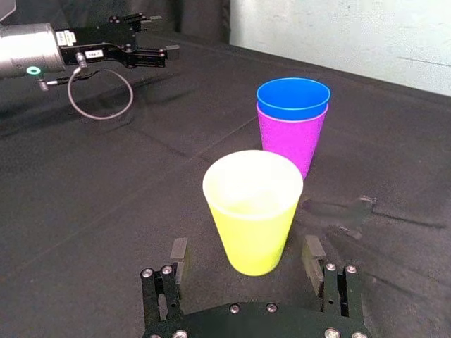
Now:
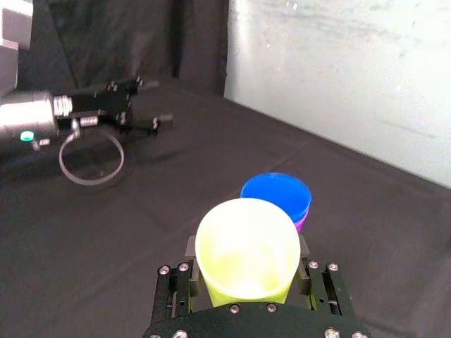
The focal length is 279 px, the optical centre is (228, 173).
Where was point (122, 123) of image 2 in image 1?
[127, 51]
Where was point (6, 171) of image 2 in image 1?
[18, 120]
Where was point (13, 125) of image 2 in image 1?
[19, 59]
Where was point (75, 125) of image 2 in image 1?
[80, 57]
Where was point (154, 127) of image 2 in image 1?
[161, 56]
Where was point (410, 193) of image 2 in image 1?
[433, 110]
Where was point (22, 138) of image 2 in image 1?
[29, 71]
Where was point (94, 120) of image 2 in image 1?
[99, 52]
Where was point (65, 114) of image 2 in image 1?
[70, 45]
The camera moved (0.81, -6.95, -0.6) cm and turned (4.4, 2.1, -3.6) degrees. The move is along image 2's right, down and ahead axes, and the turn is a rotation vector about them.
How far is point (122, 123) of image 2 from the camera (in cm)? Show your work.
In image 1: (127, 51)
Lens distortion: small
Without the rotation = (127, 51) rotated by (-4.4, -2.1, 3.6) degrees = (126, 68)
Shift in y = 68 - 123 = -55 px
Pixels from centre = 68 - 173 = -105 px
Depth = (focal length * move down - pixels from centre * move ahead) / shift = (279 * (-6.95) - (-105) * (-0.6)) / (-55) = (-1939.05 - 63) / (-55) = -2002.05 / (-55) = 36.4 cm
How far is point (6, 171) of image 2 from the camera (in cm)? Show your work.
In image 1: (18, 120)
Lens distortion: small
Without the rotation = (18, 120) rotated by (-4.4, -2.1, 3.6) degrees = (8, 127)
Shift in y = 127 - 171 = -44 px
Pixels from centre = 127 - 173 = -46 px
Depth = (focal length * move down - pixels from centre * move ahead) / shift = (279 * (-6.95) - (-46) * (-0.6)) / (-44) = (-1939.05 - 27.6) / (-44) = -1966.65 / (-44) = 44.7 cm
